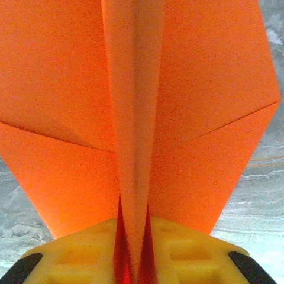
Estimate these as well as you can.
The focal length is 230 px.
The spot at x=179, y=61 has a depth from the camera of 3.1 inches.
As the crow flies, the spot at x=23, y=218 to the spot at x=219, y=50 is 3.8 inches.
From the viewpoint of this photo, the spot at x=23, y=218 is 3.5 inches away.
The spot at x=6, y=262 has a depth from the camera of 3.7 inches.
In the real scene, the spot at x=56, y=81 and the spot at x=174, y=28 are separated by 1.7 inches, point to point.
The spot at x=219, y=50 sits 3.1 inches from the camera.
The estimated depth of the spot at x=58, y=71 from the camera is 3.1 inches.
Measured from the camera, the spot at x=56, y=81 is 3.1 inches away.
